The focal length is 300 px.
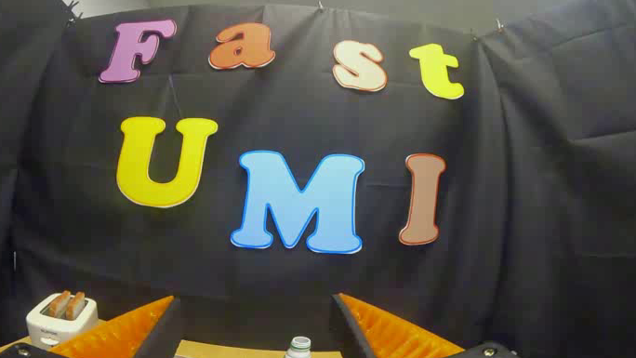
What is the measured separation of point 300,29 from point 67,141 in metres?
0.660

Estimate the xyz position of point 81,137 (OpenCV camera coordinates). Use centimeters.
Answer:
(-55.6, -12.0, 56.1)

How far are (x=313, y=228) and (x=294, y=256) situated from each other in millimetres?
76

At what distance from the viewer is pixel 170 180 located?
590 millimetres

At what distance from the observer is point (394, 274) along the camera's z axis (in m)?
0.632

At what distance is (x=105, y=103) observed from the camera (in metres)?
0.580

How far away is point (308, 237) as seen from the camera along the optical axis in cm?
60.7

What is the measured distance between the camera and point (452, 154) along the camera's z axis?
2.233 ft

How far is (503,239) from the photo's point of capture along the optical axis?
2.180 feet

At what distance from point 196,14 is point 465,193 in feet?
2.758

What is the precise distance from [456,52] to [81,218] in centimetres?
107.6

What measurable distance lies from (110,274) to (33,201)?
31.2 centimetres

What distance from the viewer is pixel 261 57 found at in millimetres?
642

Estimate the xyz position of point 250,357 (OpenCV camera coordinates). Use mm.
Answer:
(-118, 419, 511)

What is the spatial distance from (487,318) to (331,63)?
2.752ft

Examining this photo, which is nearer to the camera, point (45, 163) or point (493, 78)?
point (45, 163)

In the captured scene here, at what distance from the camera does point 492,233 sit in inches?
26.07

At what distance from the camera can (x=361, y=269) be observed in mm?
624

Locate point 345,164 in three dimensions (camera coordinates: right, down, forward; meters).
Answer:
(0.058, -0.035, 0.635)
